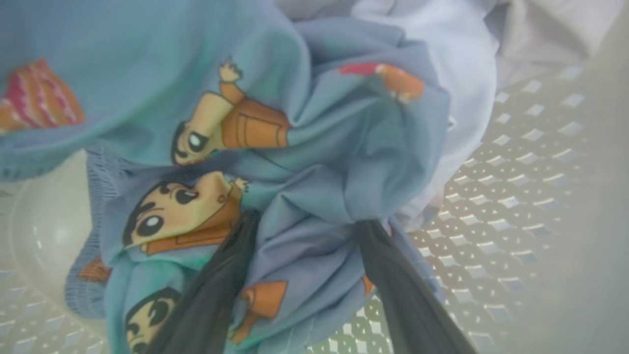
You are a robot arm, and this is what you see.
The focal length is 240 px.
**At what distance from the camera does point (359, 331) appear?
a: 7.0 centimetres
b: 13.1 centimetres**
b

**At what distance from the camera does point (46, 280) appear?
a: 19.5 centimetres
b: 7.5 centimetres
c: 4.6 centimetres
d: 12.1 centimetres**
d

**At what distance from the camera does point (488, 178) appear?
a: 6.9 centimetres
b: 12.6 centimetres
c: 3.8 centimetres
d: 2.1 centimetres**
b

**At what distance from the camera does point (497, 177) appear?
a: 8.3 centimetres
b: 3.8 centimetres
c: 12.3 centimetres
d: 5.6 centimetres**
c

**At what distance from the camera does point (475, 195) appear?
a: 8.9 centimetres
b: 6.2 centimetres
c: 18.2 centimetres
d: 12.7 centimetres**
d

